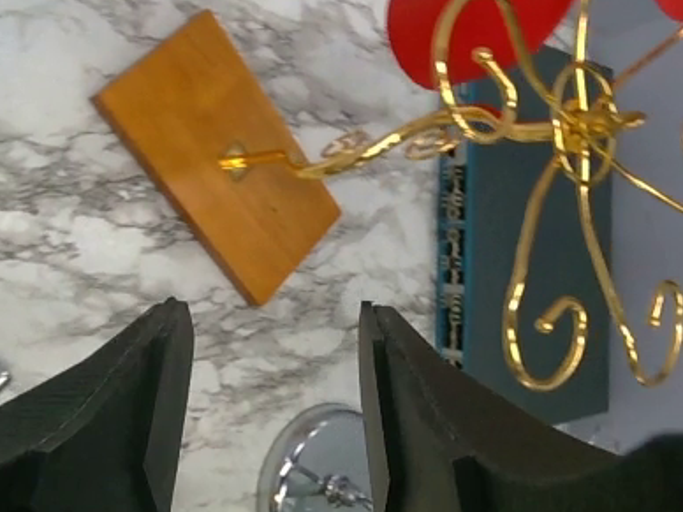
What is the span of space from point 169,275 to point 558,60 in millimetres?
536

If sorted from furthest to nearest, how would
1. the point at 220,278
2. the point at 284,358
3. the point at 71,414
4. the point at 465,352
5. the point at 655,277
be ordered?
the point at 655,277 → the point at 465,352 → the point at 284,358 → the point at 220,278 → the point at 71,414

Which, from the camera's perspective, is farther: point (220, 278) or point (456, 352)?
point (456, 352)

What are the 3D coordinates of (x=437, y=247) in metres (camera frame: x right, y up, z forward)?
(0.101, 0.010, 0.742)

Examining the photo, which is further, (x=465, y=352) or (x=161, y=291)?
(x=465, y=352)

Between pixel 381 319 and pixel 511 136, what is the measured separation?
0.246 metres

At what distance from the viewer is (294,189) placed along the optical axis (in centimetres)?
58.9

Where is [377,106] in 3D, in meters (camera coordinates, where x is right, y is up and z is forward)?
(0.035, 0.149, 0.683)

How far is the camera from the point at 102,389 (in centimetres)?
9.5

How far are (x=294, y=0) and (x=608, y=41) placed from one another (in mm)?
544

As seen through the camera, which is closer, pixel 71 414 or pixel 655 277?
pixel 71 414

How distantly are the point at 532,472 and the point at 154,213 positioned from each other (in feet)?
1.609

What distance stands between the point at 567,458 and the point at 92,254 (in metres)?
0.469

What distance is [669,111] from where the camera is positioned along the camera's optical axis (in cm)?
89.8

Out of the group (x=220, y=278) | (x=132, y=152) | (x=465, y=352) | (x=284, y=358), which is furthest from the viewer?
(x=465, y=352)

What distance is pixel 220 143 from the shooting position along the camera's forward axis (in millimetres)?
538

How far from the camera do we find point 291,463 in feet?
1.965

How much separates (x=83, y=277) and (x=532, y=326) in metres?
0.508

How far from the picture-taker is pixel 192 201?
20.64 inches

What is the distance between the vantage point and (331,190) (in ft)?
2.112

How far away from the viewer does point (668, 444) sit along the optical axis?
0.121ft

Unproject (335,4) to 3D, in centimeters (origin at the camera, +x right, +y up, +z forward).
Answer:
(-0.6, 23.7, 64.2)

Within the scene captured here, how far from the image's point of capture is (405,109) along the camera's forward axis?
2.326 ft
